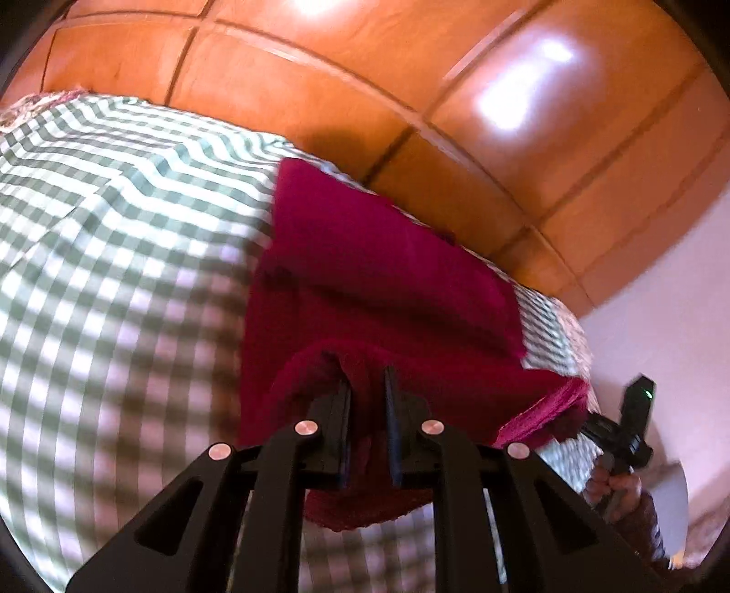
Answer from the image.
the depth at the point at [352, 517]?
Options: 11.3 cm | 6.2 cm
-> 11.3 cm
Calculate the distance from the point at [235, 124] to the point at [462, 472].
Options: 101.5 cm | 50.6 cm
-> 50.6 cm
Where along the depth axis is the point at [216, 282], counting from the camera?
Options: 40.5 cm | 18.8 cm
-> 18.8 cm
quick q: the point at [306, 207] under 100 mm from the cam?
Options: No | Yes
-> No
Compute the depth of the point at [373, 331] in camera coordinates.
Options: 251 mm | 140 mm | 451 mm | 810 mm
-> 251 mm
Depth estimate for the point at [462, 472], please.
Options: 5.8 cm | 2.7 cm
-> 5.8 cm
